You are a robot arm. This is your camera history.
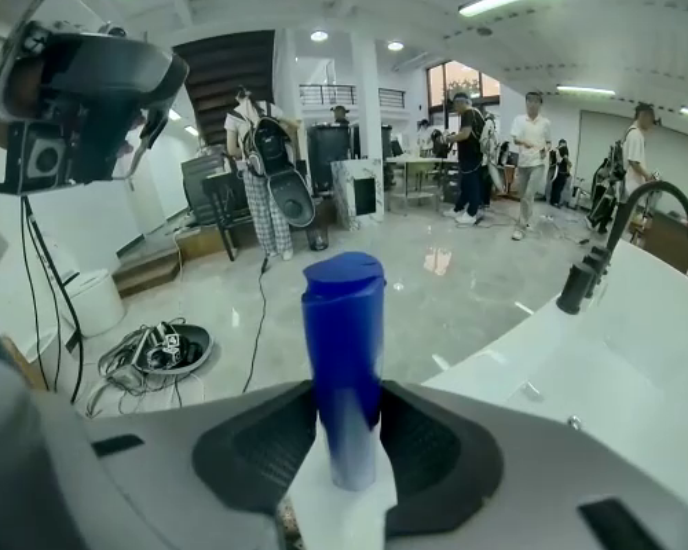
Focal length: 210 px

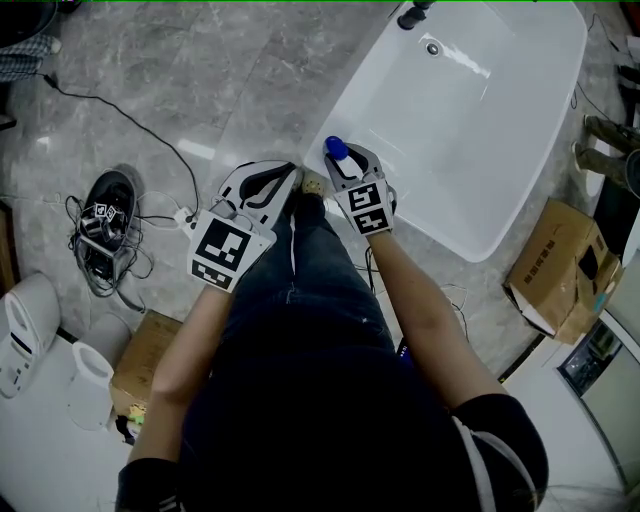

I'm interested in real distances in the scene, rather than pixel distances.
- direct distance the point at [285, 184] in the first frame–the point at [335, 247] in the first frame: 0.80 meters
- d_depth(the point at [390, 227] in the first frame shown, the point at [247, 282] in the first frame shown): 0.85 meters
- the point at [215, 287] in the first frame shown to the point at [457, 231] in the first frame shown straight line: 2.64 meters
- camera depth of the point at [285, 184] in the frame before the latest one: 1.69 meters
